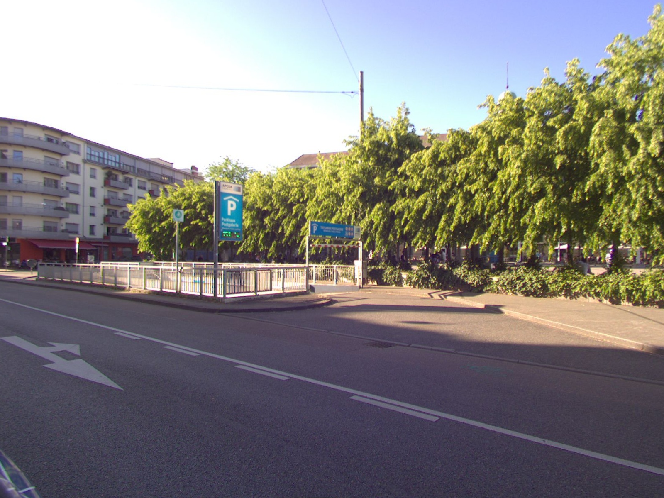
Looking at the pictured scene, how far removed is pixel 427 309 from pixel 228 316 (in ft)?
18.9

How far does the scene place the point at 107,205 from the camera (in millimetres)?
63108

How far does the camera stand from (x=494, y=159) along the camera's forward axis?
590 inches

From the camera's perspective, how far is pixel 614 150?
11.3 metres

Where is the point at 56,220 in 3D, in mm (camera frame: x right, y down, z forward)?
(-37473, -3686, 55392)

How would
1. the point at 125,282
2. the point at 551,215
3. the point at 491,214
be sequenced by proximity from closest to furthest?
the point at 551,215
the point at 491,214
the point at 125,282

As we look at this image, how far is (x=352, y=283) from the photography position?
23017 mm

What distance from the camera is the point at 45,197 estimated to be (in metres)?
53.9

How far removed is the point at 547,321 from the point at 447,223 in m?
7.04

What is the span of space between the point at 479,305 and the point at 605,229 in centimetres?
408

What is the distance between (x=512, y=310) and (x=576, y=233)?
16.0 feet

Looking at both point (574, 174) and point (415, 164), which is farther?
point (415, 164)

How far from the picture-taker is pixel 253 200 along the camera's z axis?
93.7ft

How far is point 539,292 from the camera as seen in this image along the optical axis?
47.4 ft

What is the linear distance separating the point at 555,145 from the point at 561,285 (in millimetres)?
4336

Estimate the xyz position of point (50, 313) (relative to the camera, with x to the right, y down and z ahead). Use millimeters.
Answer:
(-7656, 1714, 11057)

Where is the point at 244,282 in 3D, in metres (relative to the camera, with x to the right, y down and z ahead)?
(-2.96, 1.10, 13.97)

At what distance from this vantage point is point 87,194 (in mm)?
60500

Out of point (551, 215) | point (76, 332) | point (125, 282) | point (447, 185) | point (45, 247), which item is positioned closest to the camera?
point (76, 332)

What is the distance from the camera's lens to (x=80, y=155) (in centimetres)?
5928

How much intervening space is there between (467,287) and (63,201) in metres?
58.7

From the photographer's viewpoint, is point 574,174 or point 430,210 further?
point 430,210

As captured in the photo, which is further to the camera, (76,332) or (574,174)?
(574,174)
